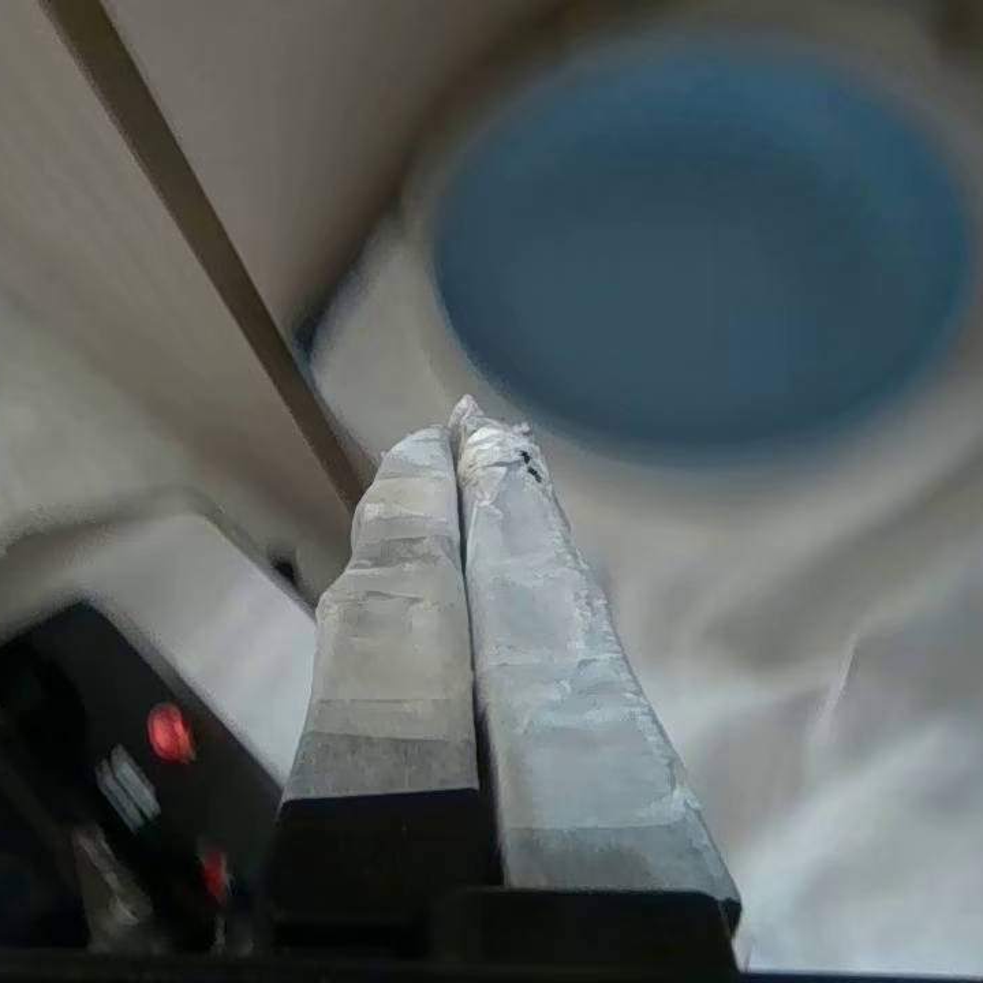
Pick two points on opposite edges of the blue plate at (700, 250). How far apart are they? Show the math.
Physical size ≈ 20.4 cm
Edges: (438, 287), (965, 214)
Apparent size = √((965 - 438)² + (287 - 214)²) = 532 px
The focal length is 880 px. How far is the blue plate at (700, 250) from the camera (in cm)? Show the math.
Depth = focal length · physical size / apparent size = 880 · 20.4 / 532 = 33.7 cm
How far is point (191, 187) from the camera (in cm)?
32.7
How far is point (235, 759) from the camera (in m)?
0.57
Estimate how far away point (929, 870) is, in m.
0.32
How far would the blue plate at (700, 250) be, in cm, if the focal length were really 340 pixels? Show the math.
Depth = focal length · physical size / apparent size = 340 · 20.4 / 532 = 13.0 cm
